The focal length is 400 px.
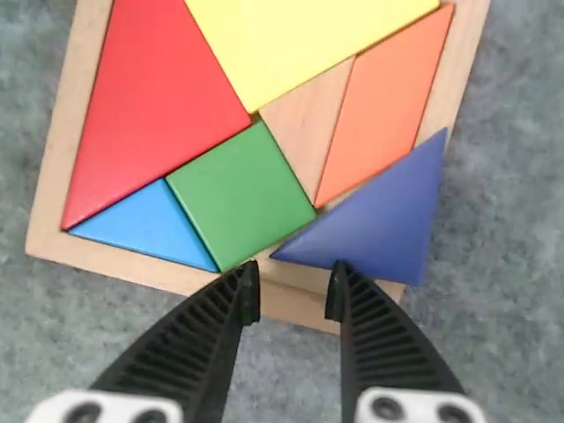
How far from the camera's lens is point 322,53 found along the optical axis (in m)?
0.124

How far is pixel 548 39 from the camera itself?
0.437ft

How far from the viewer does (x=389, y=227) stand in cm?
12.5

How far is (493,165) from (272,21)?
0.087 m

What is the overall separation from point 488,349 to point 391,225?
2.40 inches

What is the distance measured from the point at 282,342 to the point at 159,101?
91 mm

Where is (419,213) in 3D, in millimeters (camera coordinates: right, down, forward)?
(44, 2, 124)

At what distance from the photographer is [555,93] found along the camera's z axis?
0.135m

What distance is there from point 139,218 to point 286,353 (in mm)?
69

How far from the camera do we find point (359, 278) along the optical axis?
0.114m

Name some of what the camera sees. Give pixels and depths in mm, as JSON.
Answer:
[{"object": "dark blue triangle", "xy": [379, 221], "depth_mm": 125}, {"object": "tray", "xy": [54, 177], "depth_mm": 127}]

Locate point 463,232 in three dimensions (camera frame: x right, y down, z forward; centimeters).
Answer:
(6.4, 0.9, 13.8)

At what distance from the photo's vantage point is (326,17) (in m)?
0.123

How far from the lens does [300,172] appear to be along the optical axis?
12.7 centimetres

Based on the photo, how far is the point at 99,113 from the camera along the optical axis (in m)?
0.126
